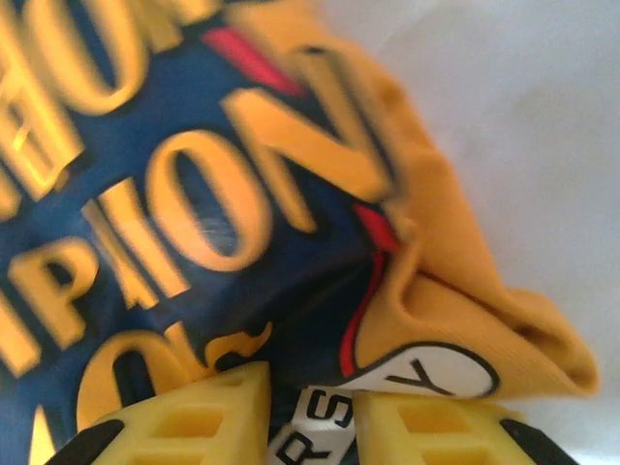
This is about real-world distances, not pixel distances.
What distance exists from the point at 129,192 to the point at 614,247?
0.320 feet

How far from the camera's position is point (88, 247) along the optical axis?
0.248 ft

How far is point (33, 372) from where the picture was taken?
0.078 metres

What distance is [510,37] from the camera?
0.075 m

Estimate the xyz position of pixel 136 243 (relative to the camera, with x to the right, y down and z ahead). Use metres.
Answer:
(-0.033, 0.001, 0.073)

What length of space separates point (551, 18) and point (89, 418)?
121 millimetres

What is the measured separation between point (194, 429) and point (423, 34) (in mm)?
89

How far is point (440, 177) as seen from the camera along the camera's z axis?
0.074 meters

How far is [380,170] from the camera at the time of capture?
6.8cm

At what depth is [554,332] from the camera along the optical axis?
70 millimetres

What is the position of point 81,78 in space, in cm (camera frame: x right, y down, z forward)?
(-4.4, -3.0, 7.2)

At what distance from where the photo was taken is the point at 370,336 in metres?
0.071

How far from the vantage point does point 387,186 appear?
0.068m

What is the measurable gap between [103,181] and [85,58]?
0.023 meters

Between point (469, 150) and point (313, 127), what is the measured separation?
36mm

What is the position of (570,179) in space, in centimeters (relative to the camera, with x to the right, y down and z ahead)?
(5.3, -1.2, 7.7)

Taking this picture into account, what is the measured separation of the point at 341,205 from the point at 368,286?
0.054 feet

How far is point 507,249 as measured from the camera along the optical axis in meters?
0.083
